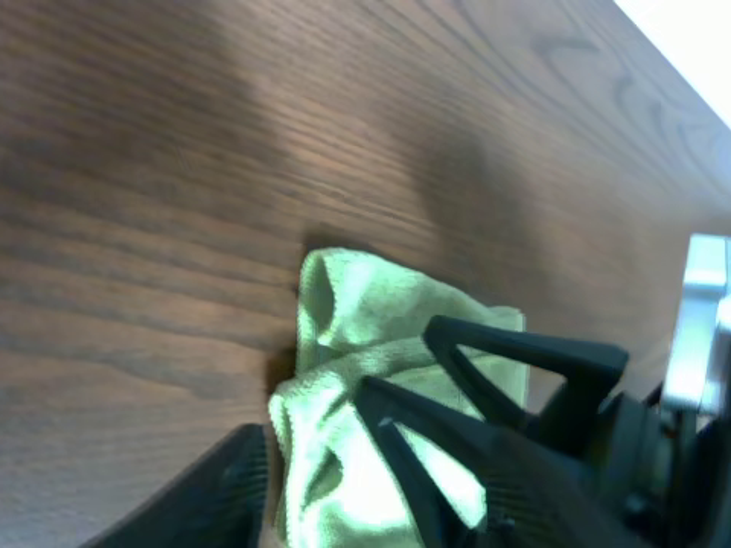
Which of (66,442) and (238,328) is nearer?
(66,442)

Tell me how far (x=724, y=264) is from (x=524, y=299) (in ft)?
0.682

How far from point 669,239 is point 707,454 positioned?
1.528 ft

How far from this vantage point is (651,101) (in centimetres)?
50.9

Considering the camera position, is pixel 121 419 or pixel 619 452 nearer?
pixel 619 452

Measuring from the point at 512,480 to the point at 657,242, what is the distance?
20.01 inches

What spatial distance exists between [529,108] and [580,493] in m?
0.332

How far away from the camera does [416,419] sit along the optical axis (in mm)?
166

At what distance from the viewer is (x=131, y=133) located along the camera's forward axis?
177mm

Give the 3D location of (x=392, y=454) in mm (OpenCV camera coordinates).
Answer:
(10, 65, 178)

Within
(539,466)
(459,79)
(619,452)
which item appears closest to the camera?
(539,466)

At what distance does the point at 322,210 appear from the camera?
22.9 cm

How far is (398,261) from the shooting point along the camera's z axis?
25.9 centimetres

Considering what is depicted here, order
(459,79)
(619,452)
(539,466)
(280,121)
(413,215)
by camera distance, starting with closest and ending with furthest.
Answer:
1. (539,466)
2. (619,452)
3. (280,121)
4. (413,215)
5. (459,79)

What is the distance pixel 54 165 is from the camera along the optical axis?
0.161m

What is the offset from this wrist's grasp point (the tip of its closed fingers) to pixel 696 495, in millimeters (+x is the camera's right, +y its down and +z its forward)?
(91, 27, 38)

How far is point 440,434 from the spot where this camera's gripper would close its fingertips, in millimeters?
68

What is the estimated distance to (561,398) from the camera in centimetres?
19.5

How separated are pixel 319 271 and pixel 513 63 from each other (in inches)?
9.04

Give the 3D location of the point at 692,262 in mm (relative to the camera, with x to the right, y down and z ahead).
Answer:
(88, -3, 131)

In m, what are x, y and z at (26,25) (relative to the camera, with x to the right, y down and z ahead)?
(-0.108, -0.079, 0.157)

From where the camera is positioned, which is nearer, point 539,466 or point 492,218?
point 539,466

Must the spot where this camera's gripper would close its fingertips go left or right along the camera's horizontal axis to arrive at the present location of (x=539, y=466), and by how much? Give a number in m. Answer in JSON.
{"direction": "right", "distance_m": 0.026}

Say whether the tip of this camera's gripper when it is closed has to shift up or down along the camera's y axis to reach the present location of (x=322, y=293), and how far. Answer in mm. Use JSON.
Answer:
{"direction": "up", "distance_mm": 26}

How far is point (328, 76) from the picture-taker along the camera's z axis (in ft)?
0.771

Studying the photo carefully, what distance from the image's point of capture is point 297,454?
0.186 m

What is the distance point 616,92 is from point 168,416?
46.3cm
